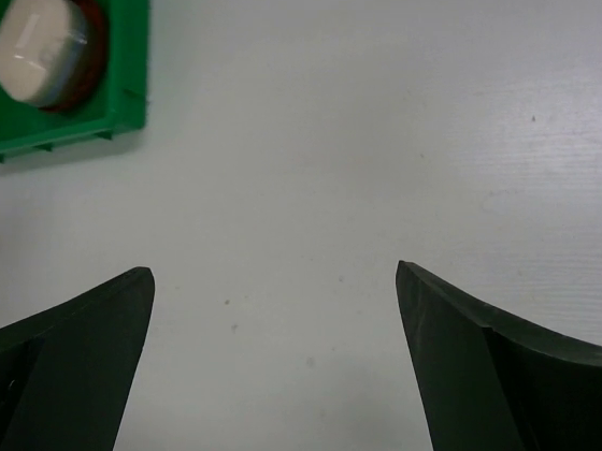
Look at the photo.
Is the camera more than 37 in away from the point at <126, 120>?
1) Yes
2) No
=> 2)
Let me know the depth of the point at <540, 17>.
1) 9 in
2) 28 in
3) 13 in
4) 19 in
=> 3)
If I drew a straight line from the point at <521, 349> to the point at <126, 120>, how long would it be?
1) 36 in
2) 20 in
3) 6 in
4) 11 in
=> 2)
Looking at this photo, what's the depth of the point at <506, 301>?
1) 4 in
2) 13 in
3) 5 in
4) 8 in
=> 2)
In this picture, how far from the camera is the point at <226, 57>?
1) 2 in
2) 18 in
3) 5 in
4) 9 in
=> 2)
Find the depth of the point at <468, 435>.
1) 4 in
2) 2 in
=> 1)
